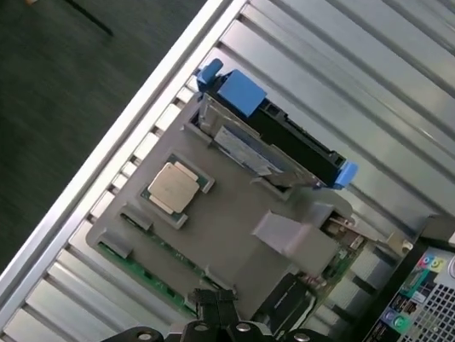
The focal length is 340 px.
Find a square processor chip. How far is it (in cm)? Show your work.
Position in the image: (174, 188)
Opposite edges: (159, 207), (185, 172)
Span in pixels = sqrt((185 - 159)^2 + (207 - 172)^2) = 44 px
Actual span ≈ 4.5 cm
Depth = focal length * actual span / span in pixels = 340 * 4.5 / 44 = 34.8 cm
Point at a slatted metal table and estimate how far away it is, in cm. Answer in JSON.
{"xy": [334, 44], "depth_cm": 38.0}
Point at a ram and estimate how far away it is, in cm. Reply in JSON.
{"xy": [149, 276], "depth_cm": 34.8}
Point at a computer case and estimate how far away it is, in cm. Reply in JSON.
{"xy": [428, 325], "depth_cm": 30.0}
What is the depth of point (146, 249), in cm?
36.0
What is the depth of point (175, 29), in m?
1.230
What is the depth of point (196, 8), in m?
1.236
